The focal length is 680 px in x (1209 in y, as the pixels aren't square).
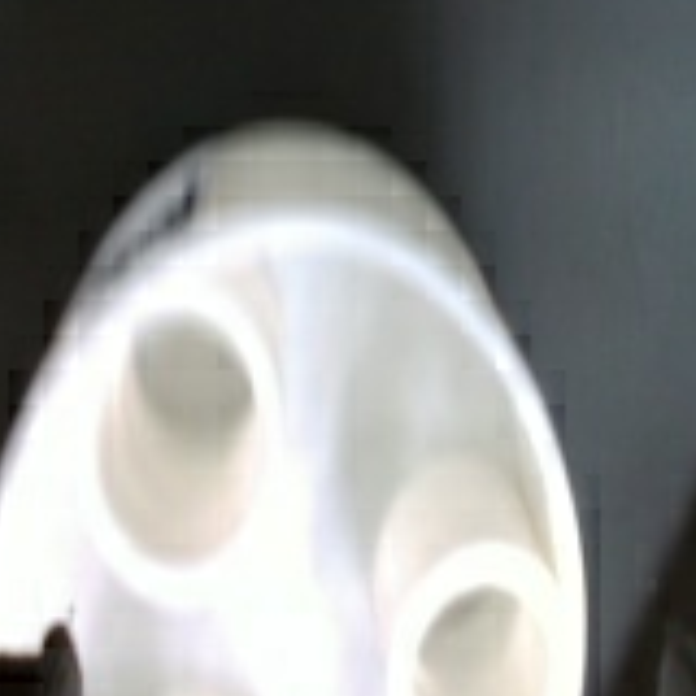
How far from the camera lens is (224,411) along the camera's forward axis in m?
0.13

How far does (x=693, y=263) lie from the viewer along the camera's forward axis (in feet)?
0.46

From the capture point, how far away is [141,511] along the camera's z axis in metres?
0.12

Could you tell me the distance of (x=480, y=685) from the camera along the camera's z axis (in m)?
0.14

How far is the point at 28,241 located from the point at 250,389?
0.143 ft

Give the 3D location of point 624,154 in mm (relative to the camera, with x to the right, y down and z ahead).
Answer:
(53, -21, 135)

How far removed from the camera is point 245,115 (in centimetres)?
12.5

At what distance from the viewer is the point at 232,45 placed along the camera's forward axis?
0.12 meters

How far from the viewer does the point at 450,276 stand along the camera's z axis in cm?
11.0

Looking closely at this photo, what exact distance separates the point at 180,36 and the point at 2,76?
0.103ft

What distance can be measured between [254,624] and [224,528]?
0.094 ft

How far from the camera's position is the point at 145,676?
0.447 ft

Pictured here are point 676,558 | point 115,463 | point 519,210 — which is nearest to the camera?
point 115,463

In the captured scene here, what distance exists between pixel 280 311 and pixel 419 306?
0.03 meters

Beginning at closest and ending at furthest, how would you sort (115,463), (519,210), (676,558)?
(115,463), (519,210), (676,558)

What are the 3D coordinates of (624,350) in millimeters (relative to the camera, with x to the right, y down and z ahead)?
(57, 0, 143)

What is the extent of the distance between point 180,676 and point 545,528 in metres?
0.07

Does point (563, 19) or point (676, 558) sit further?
point (676, 558)

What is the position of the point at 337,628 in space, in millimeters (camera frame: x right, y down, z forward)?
(-2, 32, 140)

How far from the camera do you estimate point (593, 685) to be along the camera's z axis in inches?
6.31

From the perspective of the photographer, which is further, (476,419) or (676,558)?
(676,558)

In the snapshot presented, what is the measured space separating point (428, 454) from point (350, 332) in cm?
2.1
